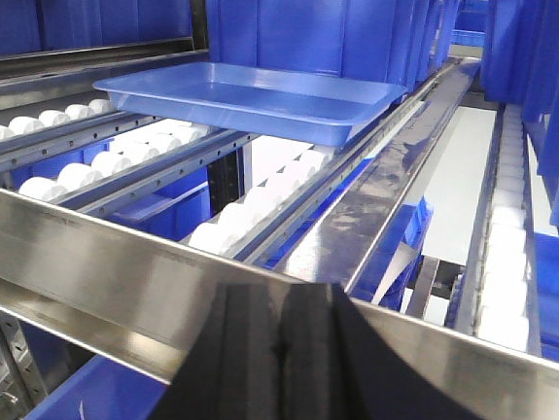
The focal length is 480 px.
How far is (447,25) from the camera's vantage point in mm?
812

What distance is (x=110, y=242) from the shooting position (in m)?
0.273

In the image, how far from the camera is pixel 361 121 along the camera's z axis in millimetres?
461

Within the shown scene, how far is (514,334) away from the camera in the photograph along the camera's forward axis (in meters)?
0.253

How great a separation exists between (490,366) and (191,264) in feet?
0.475

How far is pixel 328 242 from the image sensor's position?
0.271m

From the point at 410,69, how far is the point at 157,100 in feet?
1.155

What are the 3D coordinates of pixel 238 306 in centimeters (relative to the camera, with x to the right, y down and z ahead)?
(-0.8, 2.0, 10.1)

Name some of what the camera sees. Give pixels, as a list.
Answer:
- blue tray (248, 99)

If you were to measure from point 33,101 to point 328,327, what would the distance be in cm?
61.3

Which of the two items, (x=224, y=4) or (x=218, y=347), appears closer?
(x=218, y=347)

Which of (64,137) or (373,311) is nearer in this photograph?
(373,311)

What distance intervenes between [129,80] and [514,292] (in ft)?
1.645

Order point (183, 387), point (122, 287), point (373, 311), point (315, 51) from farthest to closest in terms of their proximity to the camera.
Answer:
point (315, 51)
point (122, 287)
point (373, 311)
point (183, 387)

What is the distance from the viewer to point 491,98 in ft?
2.390

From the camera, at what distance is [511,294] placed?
28.3 centimetres

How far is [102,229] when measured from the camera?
27.3 centimetres

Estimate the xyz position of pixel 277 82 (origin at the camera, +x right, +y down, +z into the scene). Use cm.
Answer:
(-0.3, -19.0, 70.3)
